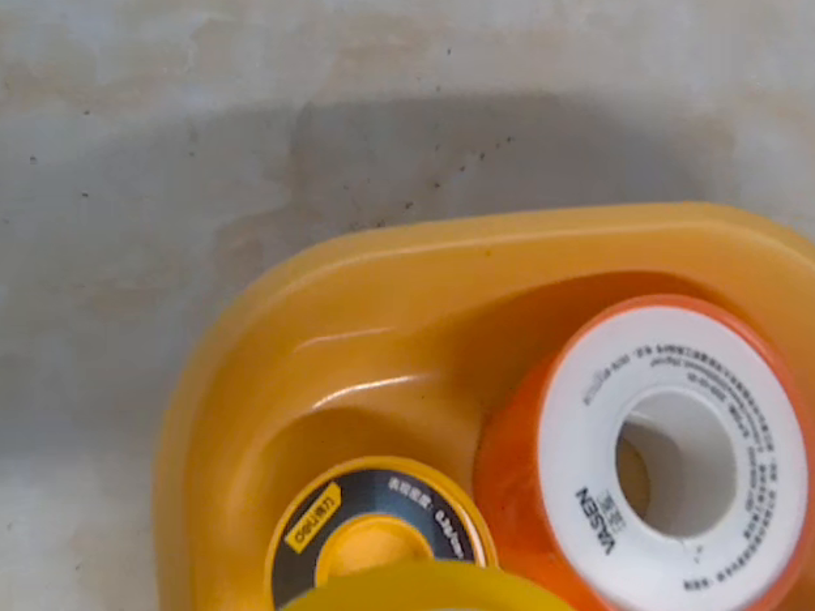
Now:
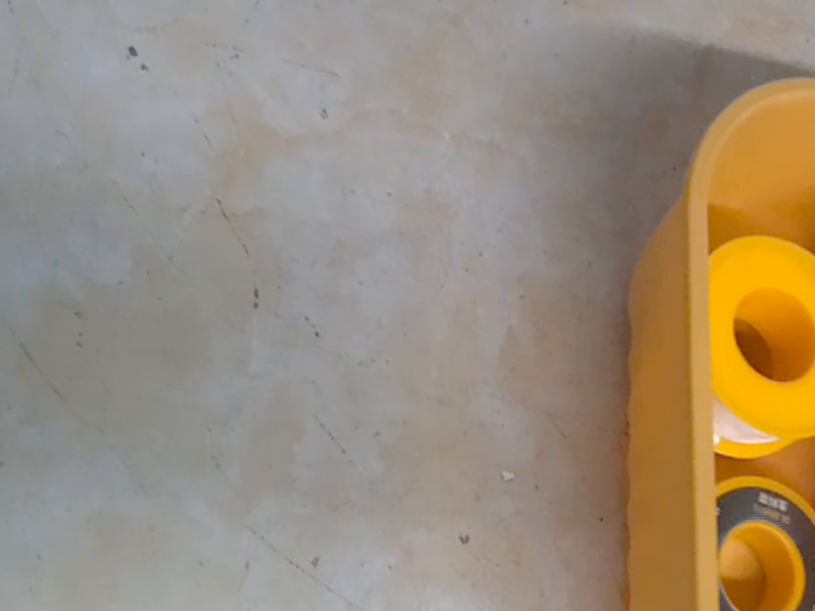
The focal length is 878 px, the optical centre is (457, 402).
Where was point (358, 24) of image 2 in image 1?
out of view
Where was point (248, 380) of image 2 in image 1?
out of view
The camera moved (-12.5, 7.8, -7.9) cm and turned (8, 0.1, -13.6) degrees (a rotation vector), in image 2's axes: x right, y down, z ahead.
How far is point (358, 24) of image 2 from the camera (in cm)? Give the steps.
Match in image 1: out of view, so can't triangulate
Depth by eye ≈ 30.2 cm
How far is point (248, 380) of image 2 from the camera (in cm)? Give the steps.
Match in image 1: out of view, so can't triangulate
Depth by eye ≈ 25.9 cm
